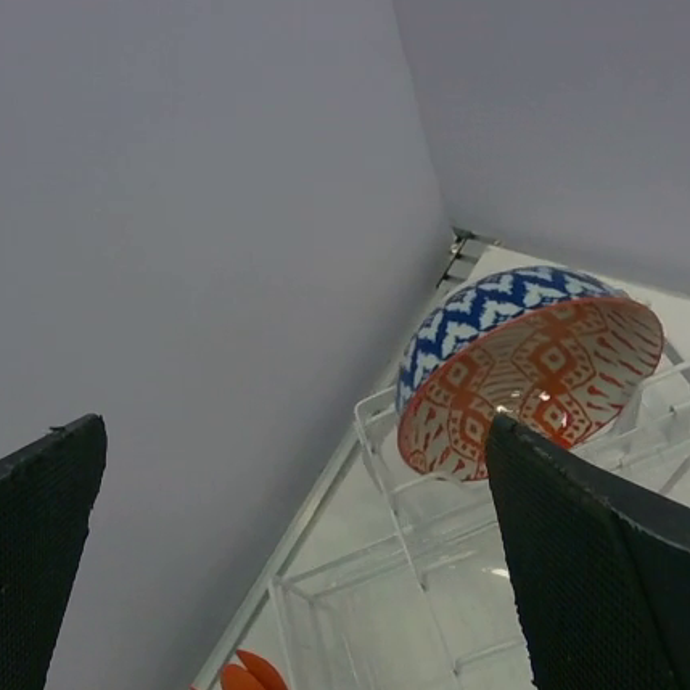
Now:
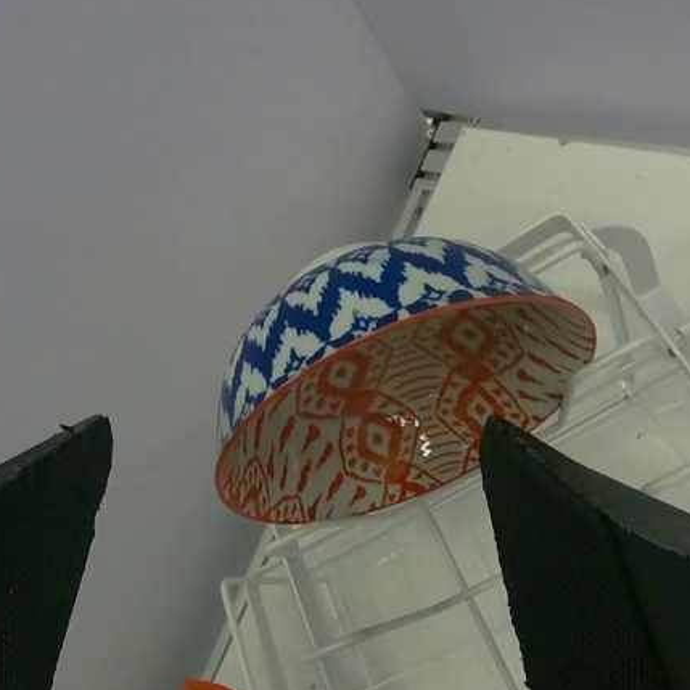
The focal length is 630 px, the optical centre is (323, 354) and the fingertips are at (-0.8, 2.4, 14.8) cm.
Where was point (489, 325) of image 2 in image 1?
[571, 352]
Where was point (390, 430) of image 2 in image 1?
[482, 424]
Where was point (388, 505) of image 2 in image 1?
[478, 479]
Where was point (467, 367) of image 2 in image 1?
[547, 384]
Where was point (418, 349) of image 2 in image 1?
[513, 366]
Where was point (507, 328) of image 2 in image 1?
[585, 354]
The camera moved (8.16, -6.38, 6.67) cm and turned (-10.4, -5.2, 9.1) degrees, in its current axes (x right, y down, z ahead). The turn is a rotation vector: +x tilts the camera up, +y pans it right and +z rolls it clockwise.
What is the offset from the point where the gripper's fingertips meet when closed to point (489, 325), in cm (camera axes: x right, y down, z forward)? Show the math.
Match in image 1: (571, 352)
Lens distortion: small
With the camera's turn undone = (571, 352) rotated by (10.4, 5.2, -9.1) degrees = (633, 187)
Disparity in x = 633 − 489 = 144 px
Pixels from centre = 633 − 323 = 310 px
Depth = (focal length × move right − pixels from centre × move ahead) ÷ disparity = (630 × 8.16 − 310 × 6.67) ÷ 144 = (5140.8 − 2067.7) ÷ 144 = 3073.1 ÷ 144 = 21.3 cm
Right of the camera = (x − centre x) × depth ÷ focal length = (489 − 323) × 21.3 ÷ 630 = 5.6 cm
Down from the camera = (y − centre y) × depth ÷ focal length = (325 − 354) × 21.3 ÷ 630 = -1.0 cm
From the fingertips = (right, down, depth) − fingertips = (5.6, -1.0, 21.3) − (-0.8, 2.4, 14.8) = (6.4, -3.4, 6.5) cm
Between the fingers? no
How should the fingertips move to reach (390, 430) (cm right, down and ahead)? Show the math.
Match in image 1: (482, 424)
Lens distortion: small
With the camera's turn undone = (482, 424) rotated by (10.4, 5.2, -9.1) degrees = (545, 279)
Disparity in x = 545 − 390 = 155 px
Pixels from centre = 545 − 323 = 222 px
Depth = (focal length × move right − pixels from centre × move ahead) ÷ disparity = (630 × 8.16 − 222 × 6.67) ÷ 155 = (5140.8 − 1480.74) ÷ 155 = 3660.06 ÷ 155 = 23.6 cm
Right of the camera = (x − centre x) × depth ÷ focal length = (390 − 323) × 23.6 ÷ 630 = 2.5 cm
Down from the camera = (y − centre y) × depth ÷ focal length = (430 − 354) × 23.6 ÷ 630 = 2.8 cm
From the fingertips = (right, down, depth) − fingertips = (2.5, 2.8, 23.6) − (-0.8, 2.4, 14.8) = (3.3, 0.4, 8.8) cm
Between the fingers? no
